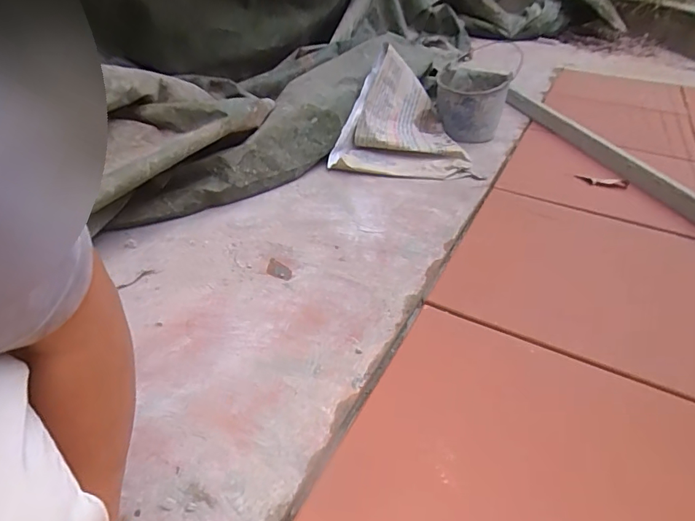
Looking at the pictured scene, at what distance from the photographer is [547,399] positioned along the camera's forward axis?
657mm

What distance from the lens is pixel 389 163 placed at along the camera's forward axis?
1272 millimetres

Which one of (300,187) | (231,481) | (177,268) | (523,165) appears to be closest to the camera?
(231,481)

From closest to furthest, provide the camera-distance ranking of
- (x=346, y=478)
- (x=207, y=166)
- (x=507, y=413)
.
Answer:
(x=346, y=478) < (x=507, y=413) < (x=207, y=166)

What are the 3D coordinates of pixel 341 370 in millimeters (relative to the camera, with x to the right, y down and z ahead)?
(-9, 156, 665)

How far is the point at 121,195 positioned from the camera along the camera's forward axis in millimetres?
826

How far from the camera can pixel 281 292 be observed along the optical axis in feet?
2.63

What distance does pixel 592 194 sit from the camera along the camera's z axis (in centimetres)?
126.4

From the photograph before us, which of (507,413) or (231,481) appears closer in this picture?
(231,481)

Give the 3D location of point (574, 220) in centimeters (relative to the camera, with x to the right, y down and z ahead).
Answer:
(54.0, -9.4, 111.0)

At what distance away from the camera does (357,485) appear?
574mm

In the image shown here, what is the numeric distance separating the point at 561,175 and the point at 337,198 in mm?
701

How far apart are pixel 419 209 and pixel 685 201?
28.31 inches

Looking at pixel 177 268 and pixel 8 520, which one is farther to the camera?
pixel 177 268

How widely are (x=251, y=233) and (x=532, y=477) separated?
652 mm

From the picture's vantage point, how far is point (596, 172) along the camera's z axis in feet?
4.57

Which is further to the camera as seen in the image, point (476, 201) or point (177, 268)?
point (476, 201)

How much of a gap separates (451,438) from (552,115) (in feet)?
5.27

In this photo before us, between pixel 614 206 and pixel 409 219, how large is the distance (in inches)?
22.75

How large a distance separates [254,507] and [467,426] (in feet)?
1.00

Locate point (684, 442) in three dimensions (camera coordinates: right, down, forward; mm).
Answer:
(440, 238, 609)

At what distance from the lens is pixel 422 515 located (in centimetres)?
54.2

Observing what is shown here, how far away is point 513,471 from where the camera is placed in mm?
585
